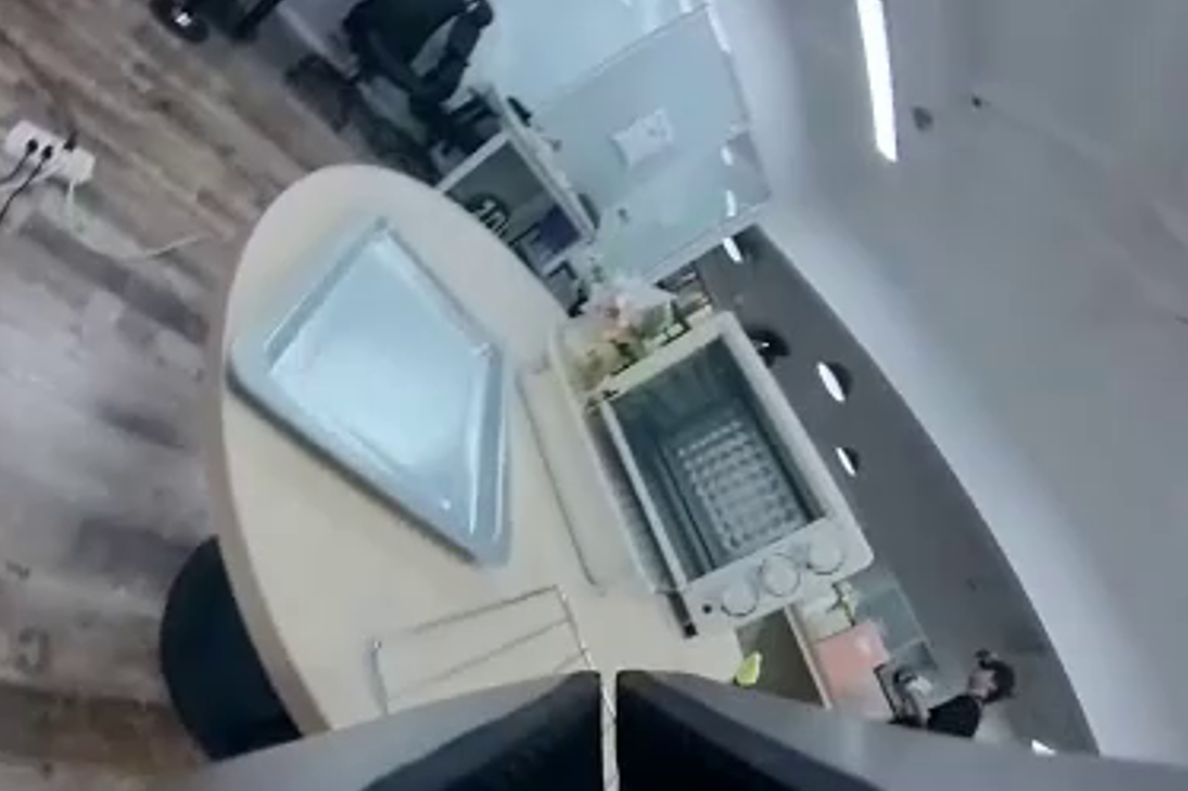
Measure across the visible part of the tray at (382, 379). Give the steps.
Physical size ≈ 21.2 cm
Edge pixels: (300, 292), (507, 494)
Size in the image = √((507 - 300)² + (494 - 292)²) = 289 px
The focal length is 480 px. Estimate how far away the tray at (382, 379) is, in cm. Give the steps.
Depth = focal length · physical size / size in the image = 480 · 21.2 / 289 = 35.2 cm
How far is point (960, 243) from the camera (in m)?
3.35
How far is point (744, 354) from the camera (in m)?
0.69
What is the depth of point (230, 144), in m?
1.30
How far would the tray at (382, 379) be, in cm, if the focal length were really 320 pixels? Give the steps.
Depth = focal length · physical size / size in the image = 320 · 21.2 / 289 = 23.5 cm
